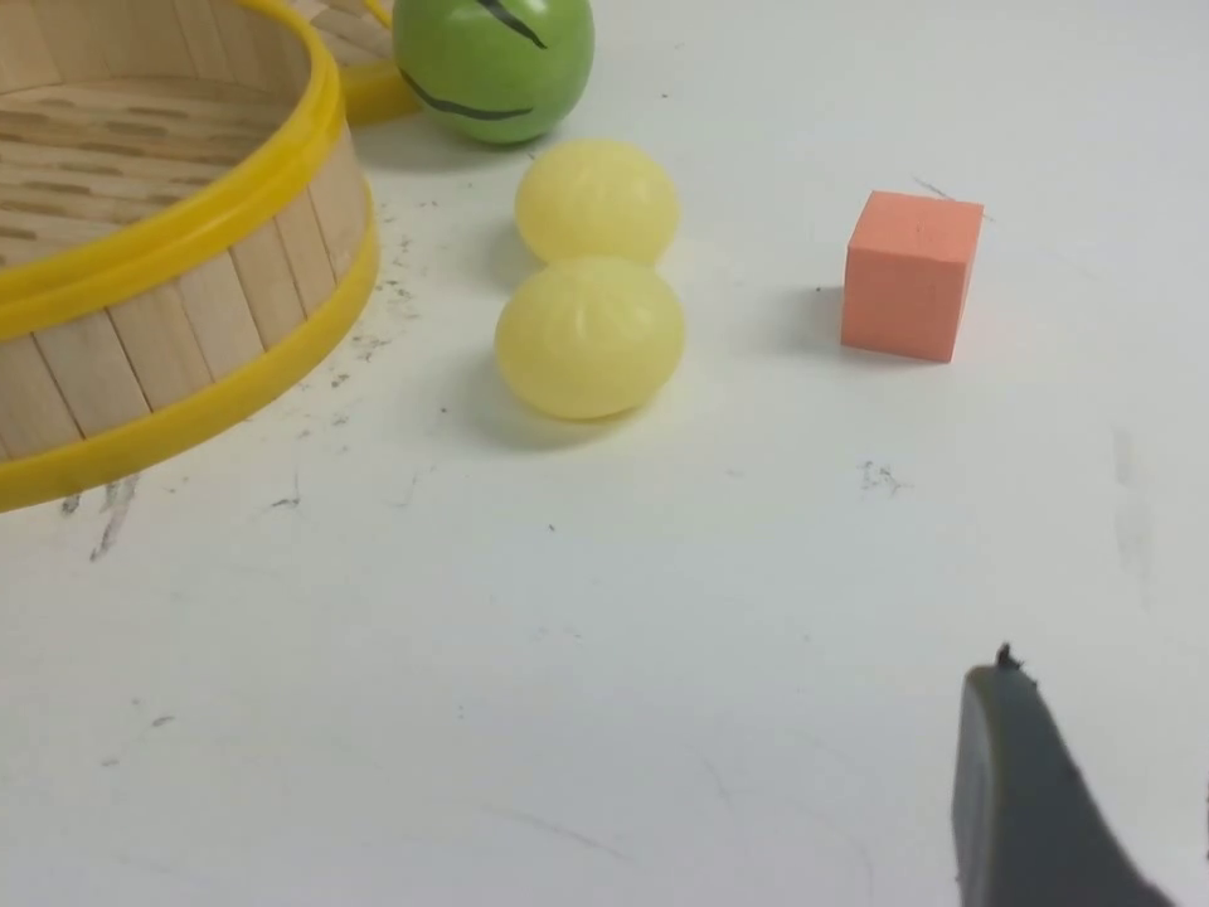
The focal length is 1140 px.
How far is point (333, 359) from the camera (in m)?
0.37
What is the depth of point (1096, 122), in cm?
46.5
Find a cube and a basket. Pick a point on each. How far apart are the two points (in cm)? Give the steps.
Cube: at (913, 243), depth ≈ 33.6 cm
Basket: at (113, 243), depth ≈ 29.3 cm
Difference in the image plane ≈ 21.3 cm
Depth difference = 33.6 - 29.3 = 4.3 cm
Straight-line distance = √(difference in the image plane² + depth difference²) = √(21.3² + 4.3²) = 21.7 cm
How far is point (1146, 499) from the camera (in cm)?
31.0
